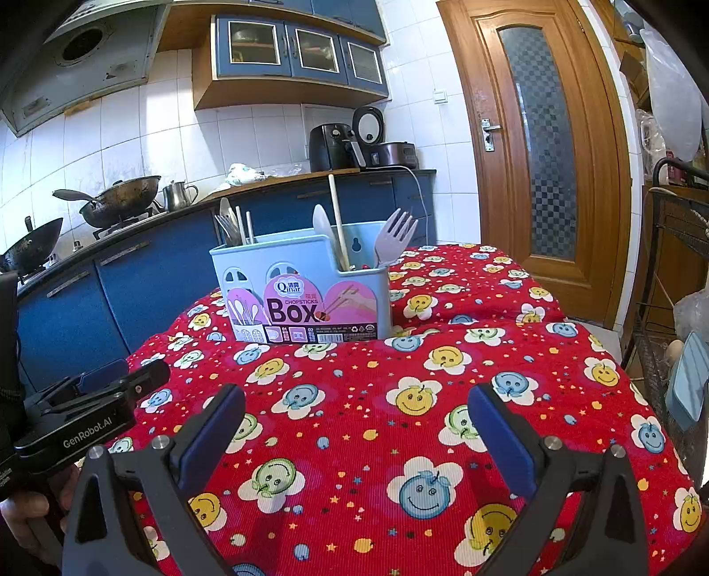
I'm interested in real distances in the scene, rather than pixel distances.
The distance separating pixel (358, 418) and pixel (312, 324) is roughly 0.121 metres.
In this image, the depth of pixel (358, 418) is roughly 0.173 metres.
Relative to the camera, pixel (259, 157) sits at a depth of 1.179 metres.
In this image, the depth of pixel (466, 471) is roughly 0.118 metres.
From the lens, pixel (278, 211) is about 0.814 metres away.
